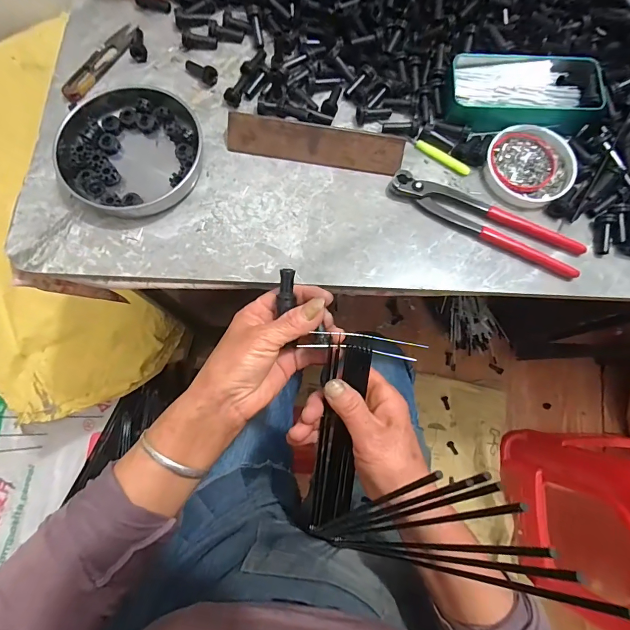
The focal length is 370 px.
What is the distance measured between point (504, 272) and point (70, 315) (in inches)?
32.10

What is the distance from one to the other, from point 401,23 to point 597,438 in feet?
3.89

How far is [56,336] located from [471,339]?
1087mm

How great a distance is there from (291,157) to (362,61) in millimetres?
140

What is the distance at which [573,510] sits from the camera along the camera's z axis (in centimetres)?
108.2

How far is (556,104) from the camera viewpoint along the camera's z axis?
15.46 inches

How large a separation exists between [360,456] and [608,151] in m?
0.40

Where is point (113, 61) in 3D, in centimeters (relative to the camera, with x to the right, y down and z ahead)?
(-23.3, -29.4, 42.6)

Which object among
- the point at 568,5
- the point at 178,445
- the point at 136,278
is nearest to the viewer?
the point at 178,445

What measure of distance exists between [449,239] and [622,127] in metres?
0.23

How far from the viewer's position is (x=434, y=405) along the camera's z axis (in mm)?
1129

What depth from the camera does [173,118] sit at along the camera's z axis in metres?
0.40

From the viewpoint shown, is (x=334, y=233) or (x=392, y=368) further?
(x=392, y=368)

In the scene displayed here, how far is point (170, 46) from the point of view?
0.43 metres

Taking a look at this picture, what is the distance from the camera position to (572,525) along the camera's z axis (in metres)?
1.09

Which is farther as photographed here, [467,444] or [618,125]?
[467,444]

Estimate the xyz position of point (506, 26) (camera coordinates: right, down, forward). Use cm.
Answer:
(21.1, -31.9, 40.6)

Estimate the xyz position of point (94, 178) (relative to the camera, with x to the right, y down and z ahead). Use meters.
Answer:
(-0.223, -0.138, 0.372)

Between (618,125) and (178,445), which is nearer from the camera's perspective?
(178,445)

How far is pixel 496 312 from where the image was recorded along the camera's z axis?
118.7cm

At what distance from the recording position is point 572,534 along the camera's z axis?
42.57 inches

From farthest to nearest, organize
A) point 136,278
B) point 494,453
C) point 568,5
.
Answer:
point 494,453
point 568,5
point 136,278

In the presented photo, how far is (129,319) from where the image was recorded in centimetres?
78.6
